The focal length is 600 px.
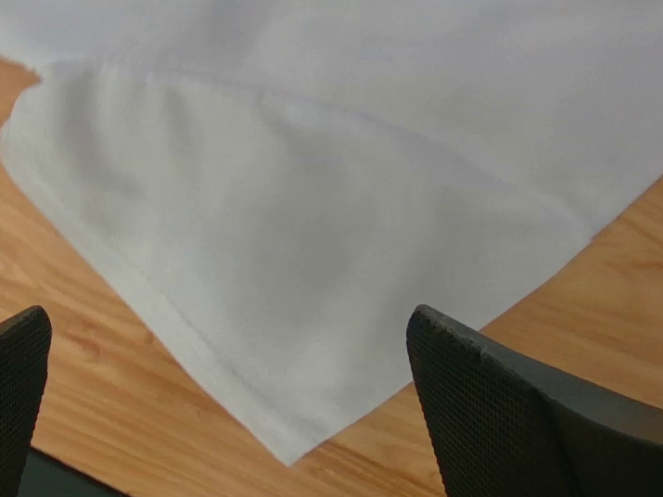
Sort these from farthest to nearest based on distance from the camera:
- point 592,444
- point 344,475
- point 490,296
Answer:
1. point 344,475
2. point 490,296
3. point 592,444

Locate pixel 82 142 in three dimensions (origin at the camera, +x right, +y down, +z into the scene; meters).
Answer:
(-0.090, -0.039, 0.205)

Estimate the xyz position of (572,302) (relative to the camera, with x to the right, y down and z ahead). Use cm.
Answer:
(8.0, 1.8, 21.8)

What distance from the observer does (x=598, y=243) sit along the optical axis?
21.3cm

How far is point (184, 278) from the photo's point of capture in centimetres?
21.9

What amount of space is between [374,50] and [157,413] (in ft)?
0.53

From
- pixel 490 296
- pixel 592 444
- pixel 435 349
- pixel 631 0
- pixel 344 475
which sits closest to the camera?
pixel 592 444

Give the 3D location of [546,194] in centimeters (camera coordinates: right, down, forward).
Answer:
(6.9, -1.8, 20.8)

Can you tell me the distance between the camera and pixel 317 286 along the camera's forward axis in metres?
0.22

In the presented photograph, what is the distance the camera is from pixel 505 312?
0.22 meters

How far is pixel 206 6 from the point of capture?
192 mm

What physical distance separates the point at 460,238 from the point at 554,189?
0.03m

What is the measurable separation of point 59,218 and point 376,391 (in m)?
0.14

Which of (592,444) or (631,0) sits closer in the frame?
(592,444)

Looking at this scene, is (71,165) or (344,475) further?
(344,475)

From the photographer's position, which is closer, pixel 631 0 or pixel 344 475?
pixel 631 0

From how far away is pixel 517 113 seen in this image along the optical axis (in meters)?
0.20

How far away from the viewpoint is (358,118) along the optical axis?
20.2 centimetres

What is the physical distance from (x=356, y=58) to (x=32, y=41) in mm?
113

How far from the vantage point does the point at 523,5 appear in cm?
19.2

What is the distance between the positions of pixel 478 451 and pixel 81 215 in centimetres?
16.3

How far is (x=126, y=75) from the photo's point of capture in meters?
0.20

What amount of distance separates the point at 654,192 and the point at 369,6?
0.11 metres
